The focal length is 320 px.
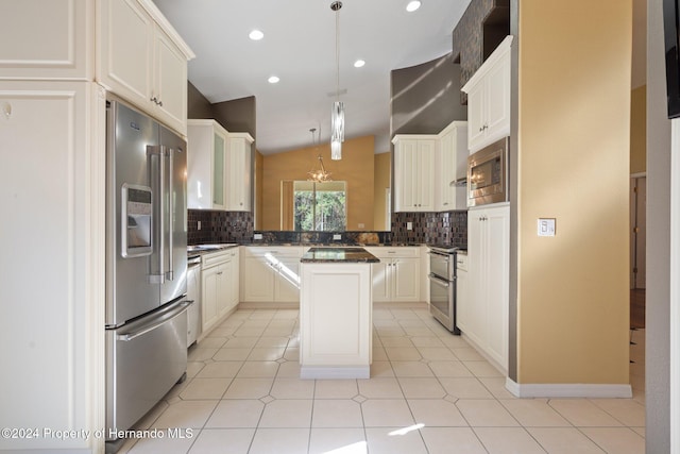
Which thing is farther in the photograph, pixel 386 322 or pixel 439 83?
pixel 439 83

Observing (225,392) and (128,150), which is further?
(225,392)

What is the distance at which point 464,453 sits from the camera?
1.60 metres

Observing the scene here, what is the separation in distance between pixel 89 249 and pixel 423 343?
279 cm

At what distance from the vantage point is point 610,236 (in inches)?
83.4

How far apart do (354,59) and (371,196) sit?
4.69 meters

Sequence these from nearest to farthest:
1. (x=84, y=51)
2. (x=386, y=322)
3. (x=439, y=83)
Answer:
(x=84, y=51) → (x=386, y=322) → (x=439, y=83)

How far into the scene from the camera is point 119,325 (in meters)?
1.63

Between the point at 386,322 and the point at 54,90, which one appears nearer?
the point at 54,90

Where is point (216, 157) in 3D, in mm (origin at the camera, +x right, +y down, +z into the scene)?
(-1572, -877, 4062)

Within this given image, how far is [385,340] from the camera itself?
10.6 ft

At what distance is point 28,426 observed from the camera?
151cm

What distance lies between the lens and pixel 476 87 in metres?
2.86

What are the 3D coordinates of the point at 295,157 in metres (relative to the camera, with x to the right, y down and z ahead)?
(-1.21, -1.90, 8.80)

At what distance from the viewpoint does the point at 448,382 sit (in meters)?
2.35

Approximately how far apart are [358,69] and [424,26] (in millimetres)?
1097

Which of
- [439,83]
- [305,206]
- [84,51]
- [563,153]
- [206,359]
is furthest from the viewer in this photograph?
[305,206]

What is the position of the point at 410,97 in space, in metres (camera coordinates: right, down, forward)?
(1.09, -2.00, 4.94)

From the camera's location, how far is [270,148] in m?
8.18

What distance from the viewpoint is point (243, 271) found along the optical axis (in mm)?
4383

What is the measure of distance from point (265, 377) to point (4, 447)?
136 cm

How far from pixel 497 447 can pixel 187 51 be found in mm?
3248

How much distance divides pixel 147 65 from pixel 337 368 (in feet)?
7.81
